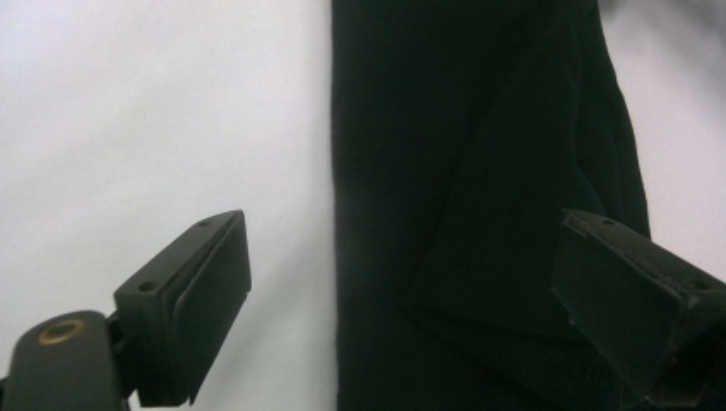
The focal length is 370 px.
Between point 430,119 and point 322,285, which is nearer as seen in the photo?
point 322,285

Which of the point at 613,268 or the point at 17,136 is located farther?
the point at 17,136

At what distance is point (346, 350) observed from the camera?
14.1cm

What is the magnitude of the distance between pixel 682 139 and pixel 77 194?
0.316m

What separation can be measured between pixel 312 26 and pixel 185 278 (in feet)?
0.526

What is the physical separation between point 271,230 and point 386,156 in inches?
2.39

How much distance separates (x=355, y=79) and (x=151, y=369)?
14.9 cm

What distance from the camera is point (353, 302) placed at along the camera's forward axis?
14.8cm

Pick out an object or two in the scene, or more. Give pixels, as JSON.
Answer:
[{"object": "cloth", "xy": [463, 172]}]

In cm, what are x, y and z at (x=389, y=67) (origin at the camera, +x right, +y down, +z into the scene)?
(1.3, -6.8, 18.2)

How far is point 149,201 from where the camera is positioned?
0.147 meters

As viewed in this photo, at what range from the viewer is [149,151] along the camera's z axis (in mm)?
153

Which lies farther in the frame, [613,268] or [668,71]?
[668,71]

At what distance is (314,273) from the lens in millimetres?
153

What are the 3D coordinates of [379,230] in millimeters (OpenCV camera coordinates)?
(7, 11, 162)

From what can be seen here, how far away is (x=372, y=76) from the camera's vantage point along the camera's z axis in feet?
0.591

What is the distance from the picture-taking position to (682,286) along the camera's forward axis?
63mm

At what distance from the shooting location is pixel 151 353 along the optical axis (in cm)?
6.3
